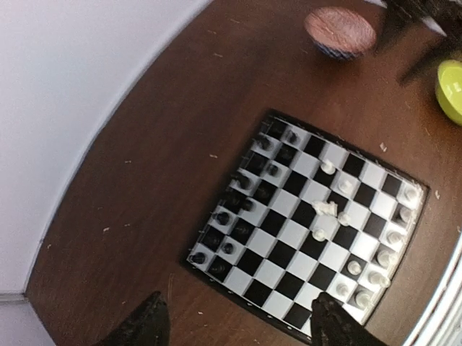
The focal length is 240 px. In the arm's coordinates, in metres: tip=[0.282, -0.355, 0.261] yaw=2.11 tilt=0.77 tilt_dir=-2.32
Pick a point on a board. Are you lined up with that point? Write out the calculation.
Board: pixel (257, 249)
Spot straight below the gripper: (285, 270)
Error right in the picture ≈ -0.038 m
Error up in the picture ≈ 0.030 m
Picture right, in the arm's axes = (cos(yaw), sin(yaw)) = (cos(2.11), sin(2.11)) = (-0.513, 0.858)
Picture up, in the arm's axes = (-sin(yaw), cos(yaw)) = (-0.858, -0.513)
Move = error right * picture right + error up * picture up = -0.038 * (-0.513, 0.858) + 0.030 * (-0.858, -0.513) = (-0.006, -0.048) m
New position = tip + move = (0.282, -0.355) + (-0.006, -0.048) = (0.276, -0.403) m
Distance to move = sqrt((-0.006)^2 + (-0.048)^2) = 0.048 m
Lined up (within 0.02 m)? 0.048 >= 0.02, so no
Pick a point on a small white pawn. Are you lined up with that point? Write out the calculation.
Small white pawn: pixel (328, 167)
Spot straight below the gripper: (285, 270)
Error right in the picture ≈ 0.066 m
Error up in the picture ≈ 0.138 m
Picture right, in the arm's axes = (cos(yaw), sin(yaw)) = (cos(2.11), sin(2.11)) = (-0.513, 0.858)
Picture up, in the arm's axes = (-sin(yaw), cos(yaw)) = (-0.858, -0.513)
Move = error right * picture right + error up * picture up = 0.066 * (-0.513, 0.858) + 0.138 * (-0.858, -0.513) = (-0.152, -0.014) m
New position = tip + move = (0.282, -0.355) + (-0.152, -0.014) = (0.130, -0.369) m
Distance to move = sqrt((-0.152)^2 + (-0.014)^2) = 0.153 m
Lined up (within 0.02 m)? 0.153 >= 0.02, so no
